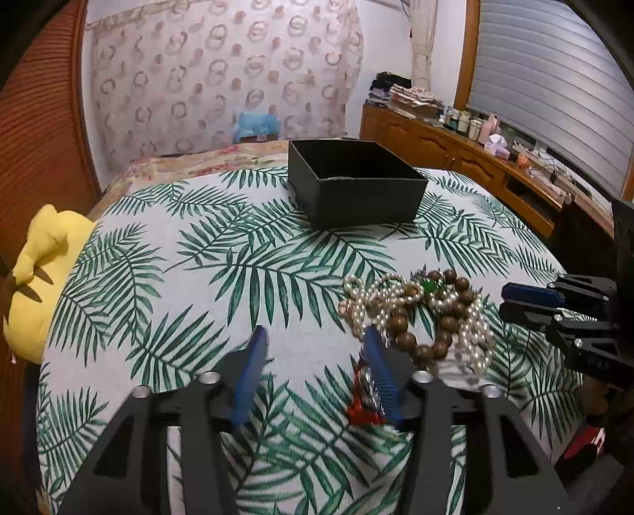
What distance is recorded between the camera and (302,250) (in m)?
0.22

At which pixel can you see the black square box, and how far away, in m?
(357,182), 0.210 m

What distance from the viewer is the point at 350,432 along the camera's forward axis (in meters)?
0.12

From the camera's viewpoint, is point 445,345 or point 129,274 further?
point 129,274

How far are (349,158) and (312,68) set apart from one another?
1916 millimetres

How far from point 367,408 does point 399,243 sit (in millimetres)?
168

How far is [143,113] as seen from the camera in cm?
125.5

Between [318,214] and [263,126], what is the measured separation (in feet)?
6.23

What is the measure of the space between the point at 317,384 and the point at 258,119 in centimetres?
207.6

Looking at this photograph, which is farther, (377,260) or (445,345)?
(377,260)

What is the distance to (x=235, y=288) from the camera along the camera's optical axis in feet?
0.60

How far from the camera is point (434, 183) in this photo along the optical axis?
371mm

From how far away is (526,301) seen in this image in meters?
0.14

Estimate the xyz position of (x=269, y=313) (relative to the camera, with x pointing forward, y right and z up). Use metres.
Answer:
(0.171, -0.034, -0.031)

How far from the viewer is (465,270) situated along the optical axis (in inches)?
8.70

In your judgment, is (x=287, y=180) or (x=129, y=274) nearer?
(x=129, y=274)

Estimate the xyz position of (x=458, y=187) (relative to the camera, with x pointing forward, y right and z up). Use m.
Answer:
(0.376, 0.259, 0.150)

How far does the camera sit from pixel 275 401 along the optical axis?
0.416 feet
